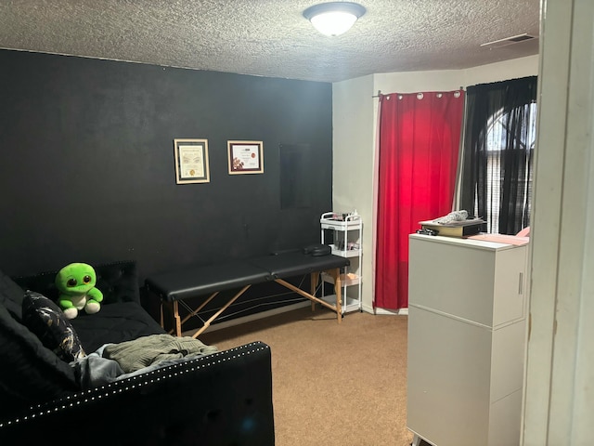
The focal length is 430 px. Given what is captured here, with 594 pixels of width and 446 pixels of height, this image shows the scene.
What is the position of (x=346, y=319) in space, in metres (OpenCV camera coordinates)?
(0.48, 0.93, 4.20)

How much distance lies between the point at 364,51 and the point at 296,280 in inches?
91.0

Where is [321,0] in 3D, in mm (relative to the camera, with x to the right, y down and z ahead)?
(121, -1094, 2137)

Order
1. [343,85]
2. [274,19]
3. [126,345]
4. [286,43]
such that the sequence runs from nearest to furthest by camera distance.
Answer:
[126,345]
[274,19]
[286,43]
[343,85]

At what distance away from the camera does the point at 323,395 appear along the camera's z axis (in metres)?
2.83

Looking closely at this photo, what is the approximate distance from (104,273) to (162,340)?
139 centimetres

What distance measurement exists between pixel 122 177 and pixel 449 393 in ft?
9.07

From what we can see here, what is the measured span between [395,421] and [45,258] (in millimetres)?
2658

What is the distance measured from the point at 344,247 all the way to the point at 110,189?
7.07 feet

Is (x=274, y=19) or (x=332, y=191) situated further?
(x=332, y=191)

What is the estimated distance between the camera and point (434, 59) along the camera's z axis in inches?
138

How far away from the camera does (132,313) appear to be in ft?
9.58

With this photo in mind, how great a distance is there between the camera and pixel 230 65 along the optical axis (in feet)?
11.7

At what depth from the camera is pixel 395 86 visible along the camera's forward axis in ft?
13.2

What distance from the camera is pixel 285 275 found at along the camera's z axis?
12.0 ft

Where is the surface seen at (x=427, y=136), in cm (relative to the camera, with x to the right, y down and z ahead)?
(120, -80, 398)

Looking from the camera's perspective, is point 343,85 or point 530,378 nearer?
point 530,378

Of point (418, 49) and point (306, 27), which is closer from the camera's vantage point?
point (306, 27)

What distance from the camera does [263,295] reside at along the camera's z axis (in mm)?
4254

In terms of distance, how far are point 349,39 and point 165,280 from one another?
223 centimetres

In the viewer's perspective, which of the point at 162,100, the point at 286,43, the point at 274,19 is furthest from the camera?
the point at 162,100

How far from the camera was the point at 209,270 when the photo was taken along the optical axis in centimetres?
368

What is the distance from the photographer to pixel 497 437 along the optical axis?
1.97m
